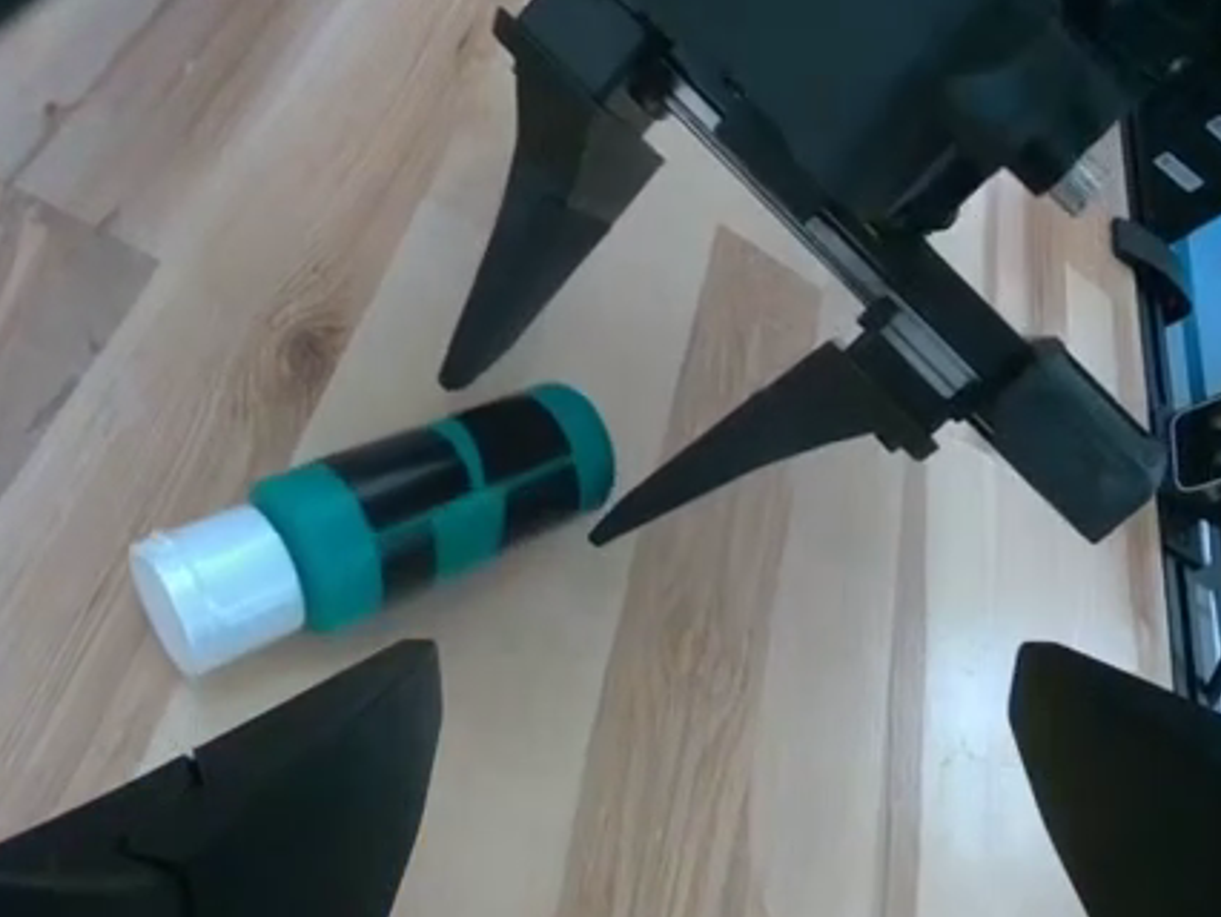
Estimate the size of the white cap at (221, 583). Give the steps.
True size: about 2.6 cm
Edges: (151, 616), (287, 554)
Size in pixels = sqrt((287 - 151)^2 + (616 - 554)^2) = 149 px
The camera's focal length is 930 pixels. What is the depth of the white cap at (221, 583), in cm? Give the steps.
Depth = focal length * true size / size in pixels = 930 * 2.6 / 149 = 16.2 cm
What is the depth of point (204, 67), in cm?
23.4
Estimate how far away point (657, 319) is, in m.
0.284
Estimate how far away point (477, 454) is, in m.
0.198
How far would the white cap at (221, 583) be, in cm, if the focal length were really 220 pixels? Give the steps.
Depth = focal length * true size / size in pixels = 220 * 2.6 / 149 = 3.8 cm
